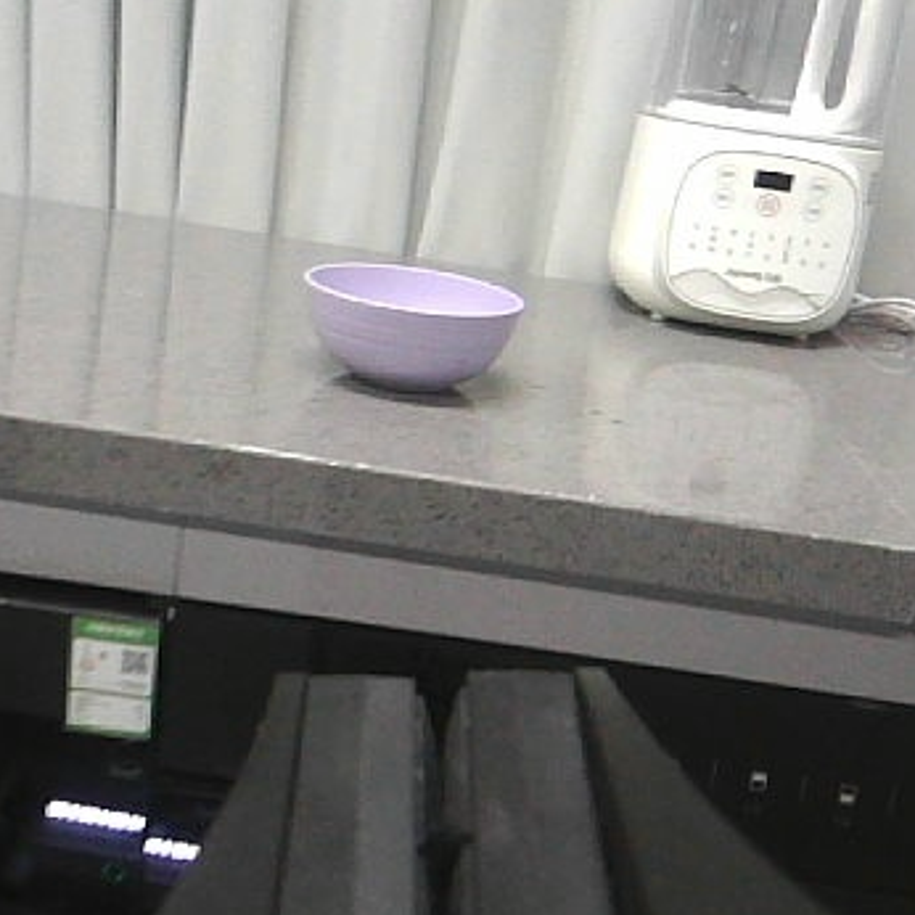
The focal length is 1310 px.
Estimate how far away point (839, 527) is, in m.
0.661
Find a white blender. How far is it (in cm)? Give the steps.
Position in the image: (747, 191)
Endpoints: (660, 77), (883, 122)
Apparent size = sqrt((883 - 660)^2 + (122 - 77)^2) = 227 px
Real size ≈ 19.0 cm
Distance from the camera = focal length * real size / apparent size = 1310 * 19.0 / 227 = 109.6 cm
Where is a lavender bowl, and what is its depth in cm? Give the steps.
Position in the image: (413, 329)
Endpoints: (312, 321), (508, 335)
Apparent size = sqrt((508 - 312)^2 + (335 - 321)^2) = 196 px
Real size ≈ 11.5 cm
Distance from the camera = focal length * real size / apparent size = 1310 * 11.5 / 196 = 76.9 cm
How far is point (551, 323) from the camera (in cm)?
104.3
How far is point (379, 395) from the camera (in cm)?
77.4
